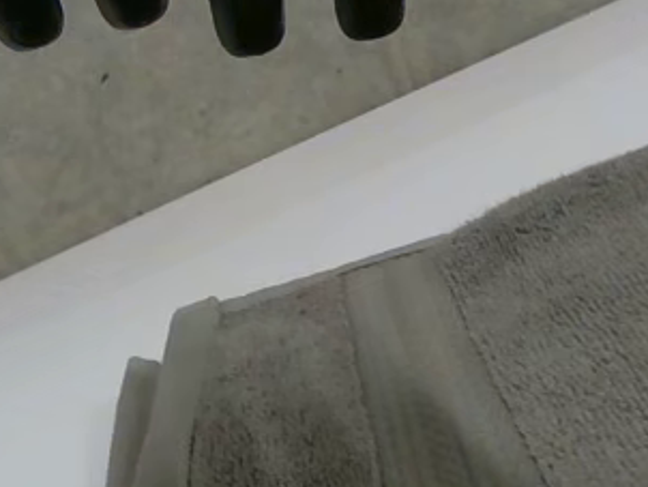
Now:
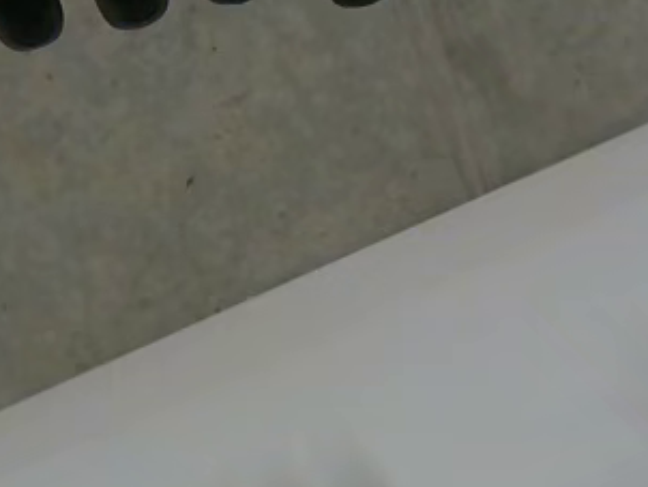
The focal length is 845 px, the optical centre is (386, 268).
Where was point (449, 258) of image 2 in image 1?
[373, 149]
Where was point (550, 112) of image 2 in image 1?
[479, 5]
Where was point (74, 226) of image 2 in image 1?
out of view
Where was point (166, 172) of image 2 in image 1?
[78, 67]
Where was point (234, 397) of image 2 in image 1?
[148, 288]
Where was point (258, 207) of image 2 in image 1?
[178, 104]
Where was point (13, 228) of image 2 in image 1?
out of view
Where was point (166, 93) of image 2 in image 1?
out of view
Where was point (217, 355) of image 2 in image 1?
[136, 252]
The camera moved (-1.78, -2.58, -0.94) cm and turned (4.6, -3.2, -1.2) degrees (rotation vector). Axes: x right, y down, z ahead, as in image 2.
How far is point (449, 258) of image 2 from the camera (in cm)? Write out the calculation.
Same point in image 1: (373, 149)
Lens distortion: small
Without the rotation = (373, 149) rotated by (-4.6, 3.2, 1.2) degrees = (422, 218)
Parallax in y = 218 - 258 = -40 px
Pixels from centre = 218 - 268 = -50 px
Depth = (focal length * move down - pixels from centre * move ahead) / parallax = (845 * (-2.58) - (-50) * (-0.94)) / (-40) = (-2180.1 - 47) / (-40) = -2227.1 / (-40) = 55.7 cm
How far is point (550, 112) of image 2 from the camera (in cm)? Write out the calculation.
Same point in image 1: (479, 5)
Lens distortion: small
Without the rotation = (479, 5) rotated by (-4.6, 3.2, 1.2) degrees = (529, 78)
Parallax in y = 78 - 112 = -34 px
Pixels from centre = 78 - 268 = -190 px
Depth = (focal length * move down - pixels from centre * move ahead) / parallax = (845 * (-2.58) - (-190) * (-0.94)) / (-34) = (-2180.1 - 178.6) / (-34) = -2358.7 / (-34) = 69.4 cm
